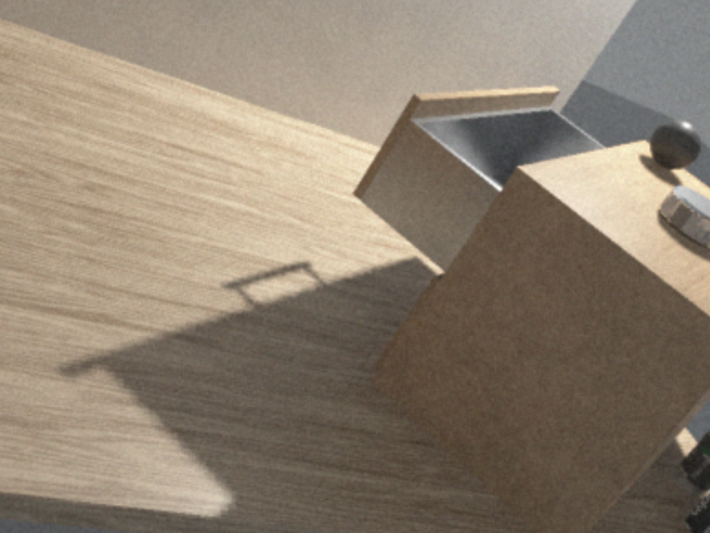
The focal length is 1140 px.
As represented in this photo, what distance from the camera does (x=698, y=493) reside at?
1.53 metres

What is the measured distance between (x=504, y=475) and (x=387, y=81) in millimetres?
851

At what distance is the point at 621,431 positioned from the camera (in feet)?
3.95

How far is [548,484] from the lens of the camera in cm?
125.4

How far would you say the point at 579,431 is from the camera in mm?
1227

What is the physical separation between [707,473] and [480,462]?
0.40 meters

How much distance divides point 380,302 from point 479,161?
0.23 meters

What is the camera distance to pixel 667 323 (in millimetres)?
1162

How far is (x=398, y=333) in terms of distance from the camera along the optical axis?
1.33m

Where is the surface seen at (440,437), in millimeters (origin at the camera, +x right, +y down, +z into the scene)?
(98, 194, 1312)

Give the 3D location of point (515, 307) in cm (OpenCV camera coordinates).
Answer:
(17.3, 4.4, 124.1)

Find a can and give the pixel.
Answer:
(696, 218)

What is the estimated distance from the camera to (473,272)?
4.133 ft

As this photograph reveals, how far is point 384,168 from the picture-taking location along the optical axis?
4.302 feet

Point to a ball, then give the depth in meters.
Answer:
[676,145], 1.505 meters
